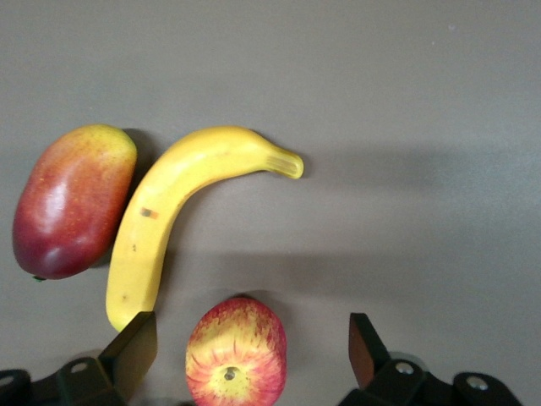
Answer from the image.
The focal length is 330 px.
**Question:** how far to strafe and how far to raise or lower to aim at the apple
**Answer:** Left by 1 centimeter and down by 3 centimeters

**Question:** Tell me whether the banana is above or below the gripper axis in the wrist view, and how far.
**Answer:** Up by 5 centimeters

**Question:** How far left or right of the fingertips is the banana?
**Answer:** Left by 6 centimeters

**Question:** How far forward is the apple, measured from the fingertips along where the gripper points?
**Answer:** 3 centimeters

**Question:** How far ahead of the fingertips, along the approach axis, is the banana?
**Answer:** 7 centimeters

